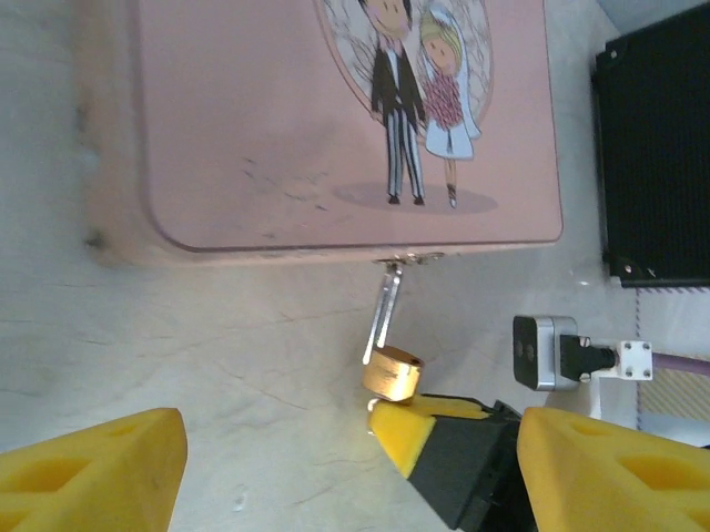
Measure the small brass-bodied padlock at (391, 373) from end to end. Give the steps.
Physical size ≈ 2.9 cm
Endpoints: (366, 365), (417, 382)
Size in the image = √((417 - 366)² + (382 - 365)²) = 54 px
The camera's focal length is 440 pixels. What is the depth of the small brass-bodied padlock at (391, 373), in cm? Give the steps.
Depth = focal length · physical size / size in the image = 440 · 2.9 / 54 = 23.6 cm
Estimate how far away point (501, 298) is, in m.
0.377
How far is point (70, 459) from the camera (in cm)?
7.0
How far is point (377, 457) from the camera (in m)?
0.274
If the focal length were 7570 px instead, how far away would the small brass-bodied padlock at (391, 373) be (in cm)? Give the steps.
Depth = focal length · physical size / size in the image = 7570 · 2.9 / 54 = 406.5 cm
